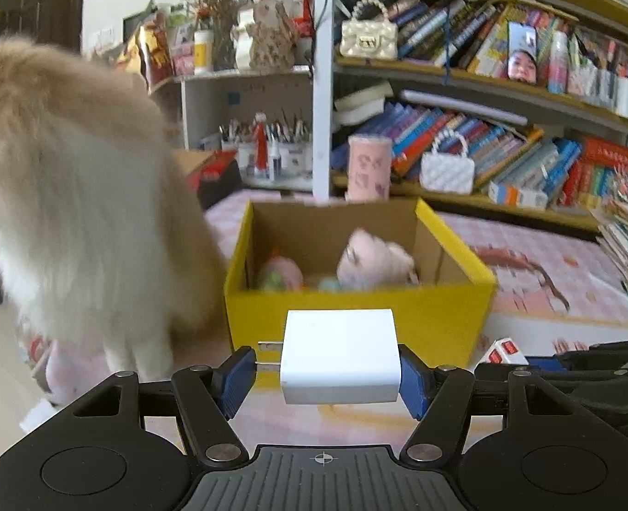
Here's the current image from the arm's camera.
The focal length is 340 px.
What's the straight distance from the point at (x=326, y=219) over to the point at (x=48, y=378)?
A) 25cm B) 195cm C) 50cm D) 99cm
C) 50cm
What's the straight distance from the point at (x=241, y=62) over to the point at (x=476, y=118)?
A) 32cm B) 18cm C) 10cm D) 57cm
D) 57cm
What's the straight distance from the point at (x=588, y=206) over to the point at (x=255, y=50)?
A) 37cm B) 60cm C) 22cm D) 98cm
D) 98cm
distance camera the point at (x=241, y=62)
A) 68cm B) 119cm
A) 68cm
